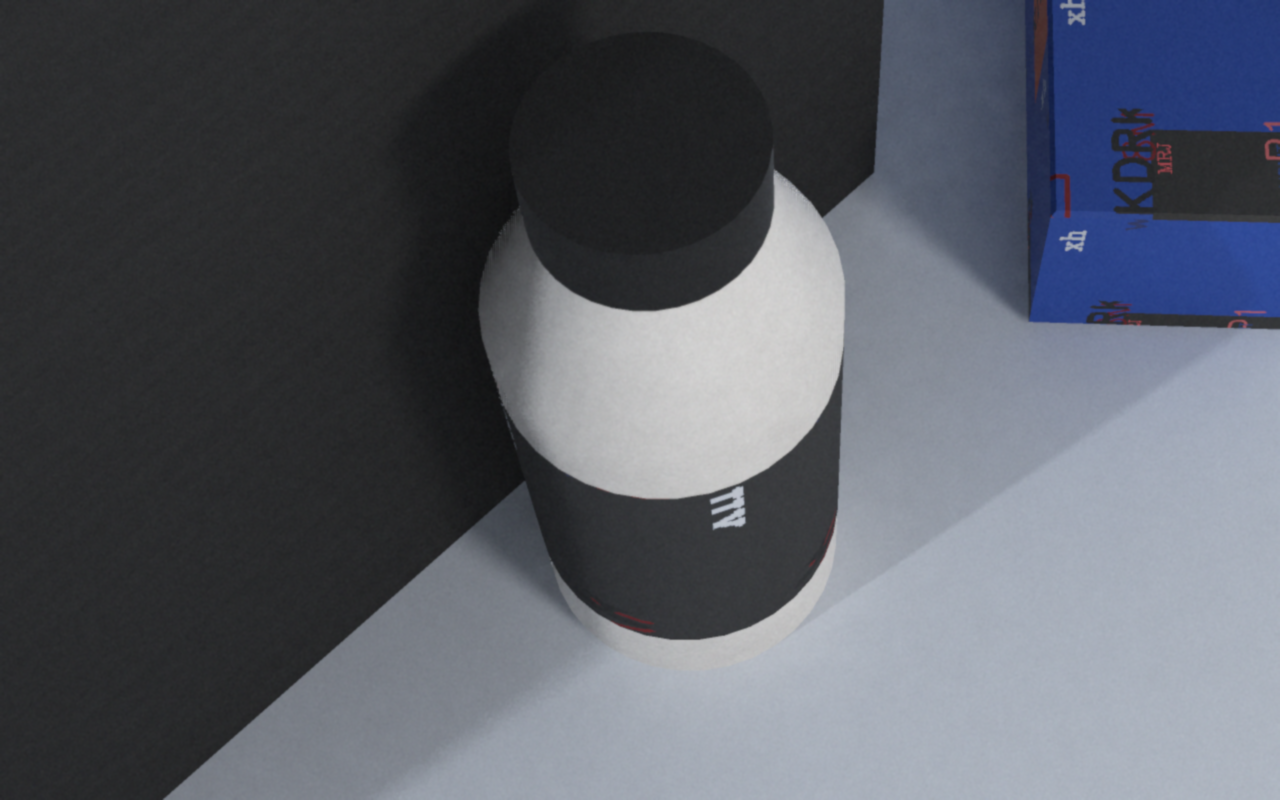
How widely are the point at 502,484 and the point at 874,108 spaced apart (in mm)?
89

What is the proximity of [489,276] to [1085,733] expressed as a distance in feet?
0.408

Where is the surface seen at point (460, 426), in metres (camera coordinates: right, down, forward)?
(-0.027, 0.004, 0.308)

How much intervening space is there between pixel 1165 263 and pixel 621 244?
0.134 meters

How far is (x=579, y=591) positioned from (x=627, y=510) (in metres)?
0.047

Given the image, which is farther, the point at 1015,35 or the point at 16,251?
the point at 1015,35

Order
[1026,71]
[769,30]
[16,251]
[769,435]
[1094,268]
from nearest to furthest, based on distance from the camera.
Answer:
1. [16,251]
2. [769,435]
3. [769,30]
4. [1094,268]
5. [1026,71]

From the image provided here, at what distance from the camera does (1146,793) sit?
0.309m

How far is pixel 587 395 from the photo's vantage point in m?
0.246

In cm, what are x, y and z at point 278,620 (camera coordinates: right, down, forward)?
(-5.5, 3.4, 30.7)

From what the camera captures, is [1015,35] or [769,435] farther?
[1015,35]

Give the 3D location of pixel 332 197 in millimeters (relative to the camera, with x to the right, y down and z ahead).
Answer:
(-37, -24, 241)

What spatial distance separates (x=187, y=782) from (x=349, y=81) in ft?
0.458

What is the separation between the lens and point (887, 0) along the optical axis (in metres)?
0.378

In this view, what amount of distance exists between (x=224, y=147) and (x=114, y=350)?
0.093 feet

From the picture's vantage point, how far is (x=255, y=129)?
22.2cm

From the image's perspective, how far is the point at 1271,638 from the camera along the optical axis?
0.318m

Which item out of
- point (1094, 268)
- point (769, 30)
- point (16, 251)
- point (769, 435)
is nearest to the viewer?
point (16, 251)

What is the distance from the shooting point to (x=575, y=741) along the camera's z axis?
319mm

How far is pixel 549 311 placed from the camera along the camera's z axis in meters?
0.242

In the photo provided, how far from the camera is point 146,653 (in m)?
0.284

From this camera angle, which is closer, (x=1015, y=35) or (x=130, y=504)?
(x=130, y=504)

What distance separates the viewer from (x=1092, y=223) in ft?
1.033
